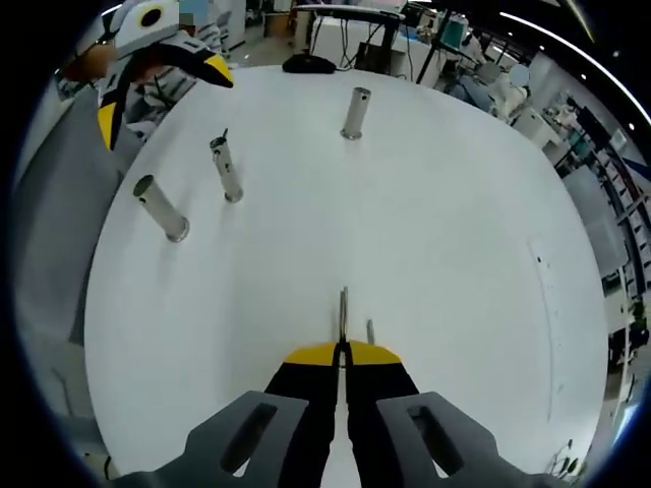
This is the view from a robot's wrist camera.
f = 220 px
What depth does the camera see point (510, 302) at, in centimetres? roughly 17.9 cm
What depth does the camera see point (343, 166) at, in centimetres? roughly 21.5 cm
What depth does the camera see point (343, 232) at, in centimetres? roughly 18.0 cm
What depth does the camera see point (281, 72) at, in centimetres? roughly 32.3 cm
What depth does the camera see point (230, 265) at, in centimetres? roughly 15.2 cm
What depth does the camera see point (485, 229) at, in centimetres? roughly 21.5 cm
